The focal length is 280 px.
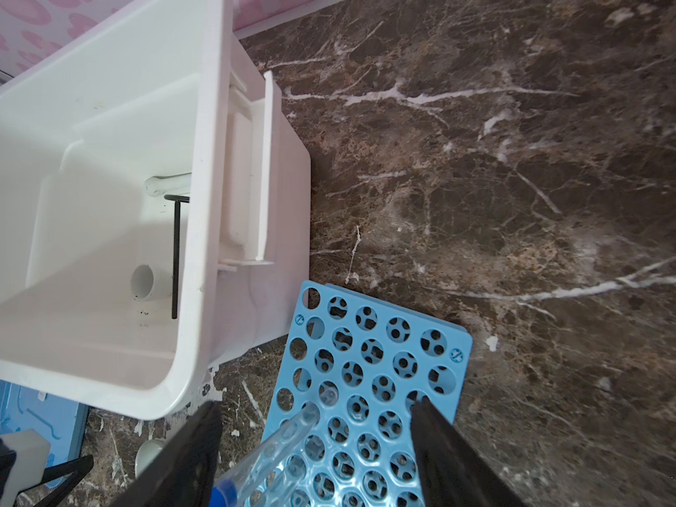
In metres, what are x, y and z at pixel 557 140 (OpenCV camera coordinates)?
(0.171, -0.083, 0.241)

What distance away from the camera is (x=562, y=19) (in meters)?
0.25

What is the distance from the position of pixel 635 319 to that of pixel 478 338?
96 millimetres

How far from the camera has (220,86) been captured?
0.464 feet

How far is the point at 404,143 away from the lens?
0.28 metres

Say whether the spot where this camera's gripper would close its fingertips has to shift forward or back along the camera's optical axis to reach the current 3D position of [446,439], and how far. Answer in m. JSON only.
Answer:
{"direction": "back", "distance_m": 0.018}

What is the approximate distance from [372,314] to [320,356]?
0.05 metres

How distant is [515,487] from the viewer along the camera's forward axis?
0.22 m

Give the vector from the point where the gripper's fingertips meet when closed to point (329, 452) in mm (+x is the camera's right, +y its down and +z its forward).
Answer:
(2, 85, 114)

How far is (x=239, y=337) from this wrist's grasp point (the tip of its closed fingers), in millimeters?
92

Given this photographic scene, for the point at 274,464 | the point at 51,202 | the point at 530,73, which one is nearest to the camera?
the point at 274,464

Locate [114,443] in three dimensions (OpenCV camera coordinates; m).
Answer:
(-0.305, 0.243, 0.358)

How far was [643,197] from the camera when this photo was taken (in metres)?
0.22

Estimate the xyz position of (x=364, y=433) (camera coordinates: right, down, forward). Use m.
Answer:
(0.018, 0.118, 0.201)

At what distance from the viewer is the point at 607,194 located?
22.5 centimetres

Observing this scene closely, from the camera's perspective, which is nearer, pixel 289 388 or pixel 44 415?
pixel 289 388

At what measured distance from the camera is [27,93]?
0.797 feet

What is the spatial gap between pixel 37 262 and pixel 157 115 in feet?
0.67

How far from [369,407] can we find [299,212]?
16.1cm

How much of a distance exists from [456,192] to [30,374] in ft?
1.10

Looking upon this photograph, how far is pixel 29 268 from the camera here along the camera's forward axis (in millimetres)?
278

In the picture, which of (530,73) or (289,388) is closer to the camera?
(289,388)

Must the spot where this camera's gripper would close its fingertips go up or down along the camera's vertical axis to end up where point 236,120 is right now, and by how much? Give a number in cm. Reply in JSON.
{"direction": "up", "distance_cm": 12.1}

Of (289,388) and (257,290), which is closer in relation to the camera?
(257,290)

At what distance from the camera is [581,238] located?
8.92 inches

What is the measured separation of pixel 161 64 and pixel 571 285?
1.172 ft

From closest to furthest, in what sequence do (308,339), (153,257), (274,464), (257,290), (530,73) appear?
(274,464) → (257,290) → (308,339) → (530,73) → (153,257)
